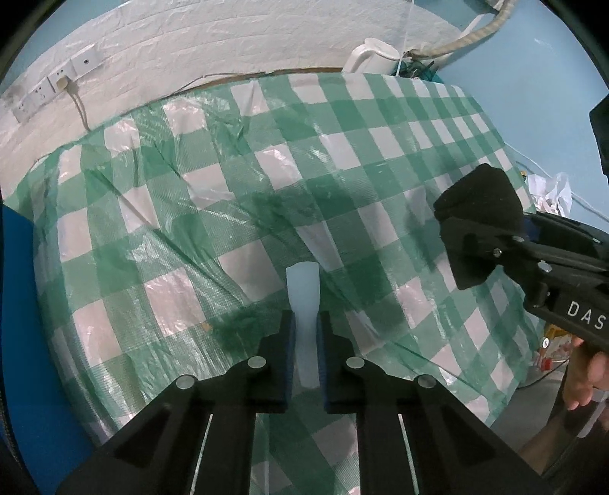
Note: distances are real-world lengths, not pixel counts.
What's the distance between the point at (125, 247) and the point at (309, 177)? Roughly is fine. Roughly 14 centimeters
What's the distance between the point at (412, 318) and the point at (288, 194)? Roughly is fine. Roughly 14 centimeters
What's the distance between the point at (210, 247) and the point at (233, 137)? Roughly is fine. Roughly 9 centimeters
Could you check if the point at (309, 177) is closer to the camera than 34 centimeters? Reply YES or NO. YES
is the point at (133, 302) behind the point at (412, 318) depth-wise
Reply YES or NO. NO
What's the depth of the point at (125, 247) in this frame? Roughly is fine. Roughly 12 centimeters
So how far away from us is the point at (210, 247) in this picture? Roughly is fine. Roughly 14 centimeters
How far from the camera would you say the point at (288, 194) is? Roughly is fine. Roughly 16 centimeters
